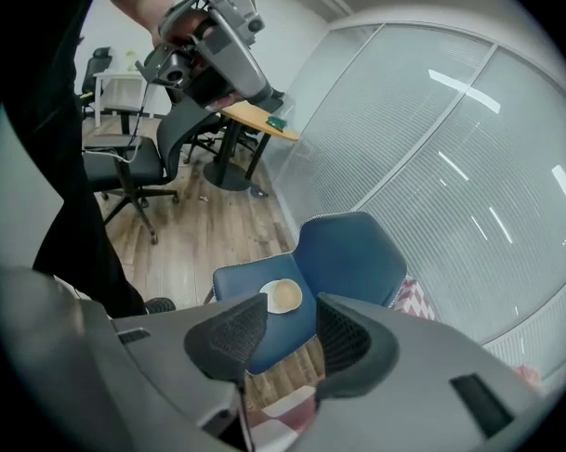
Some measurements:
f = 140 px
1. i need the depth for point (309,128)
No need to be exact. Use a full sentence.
From the lens, point (309,128) is about 1335 mm away.
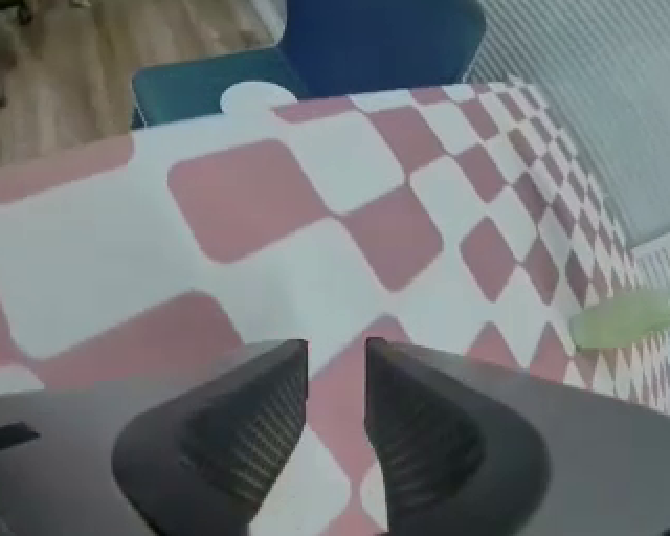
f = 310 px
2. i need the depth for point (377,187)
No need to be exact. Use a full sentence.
From the lens, point (377,187) is about 243 mm away.
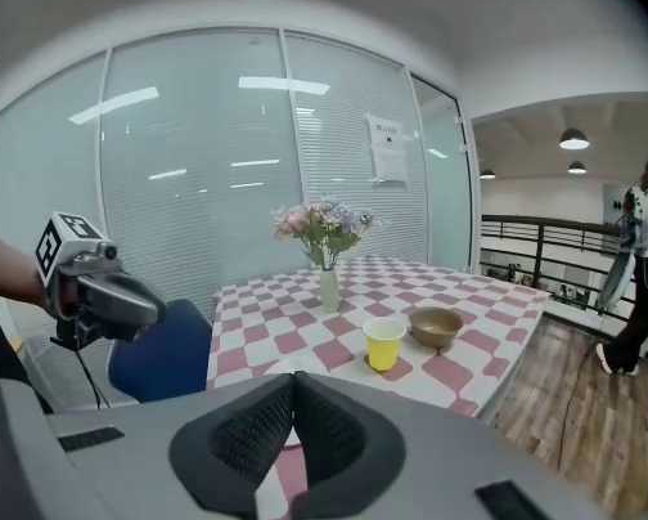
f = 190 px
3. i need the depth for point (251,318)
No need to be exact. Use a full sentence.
From the lens, point (251,318) is about 559 mm away.
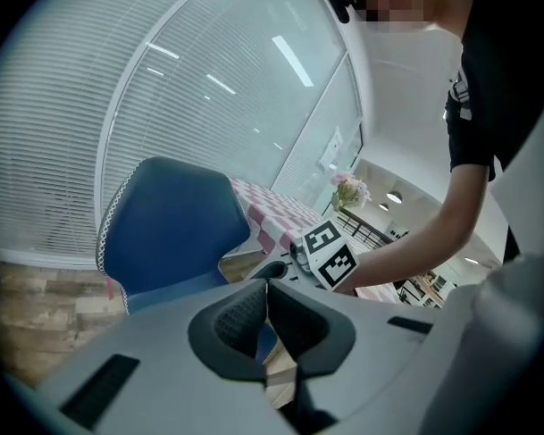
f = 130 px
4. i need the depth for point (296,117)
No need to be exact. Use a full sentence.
From the lens, point (296,117) is about 900 mm away.
